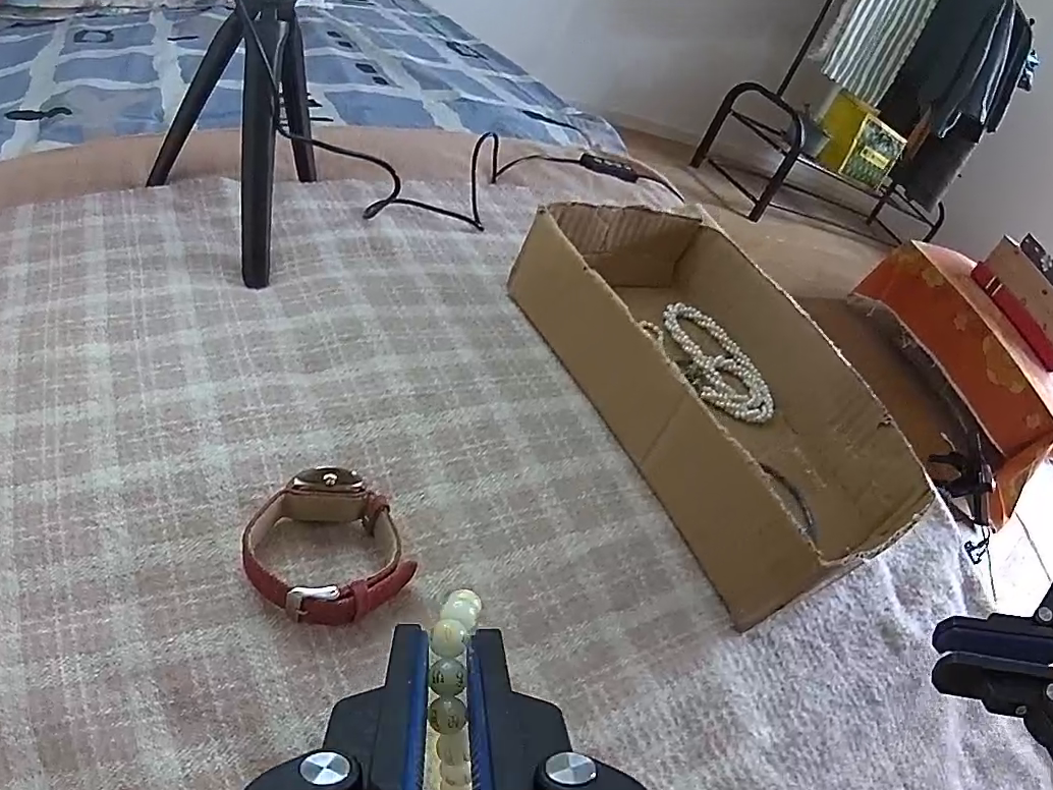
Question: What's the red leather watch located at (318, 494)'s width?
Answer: 6.0 cm

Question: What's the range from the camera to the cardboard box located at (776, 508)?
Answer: 23.9 cm

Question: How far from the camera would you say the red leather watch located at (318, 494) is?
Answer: 23.9 cm

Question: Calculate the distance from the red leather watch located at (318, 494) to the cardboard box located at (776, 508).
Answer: 18.9 cm

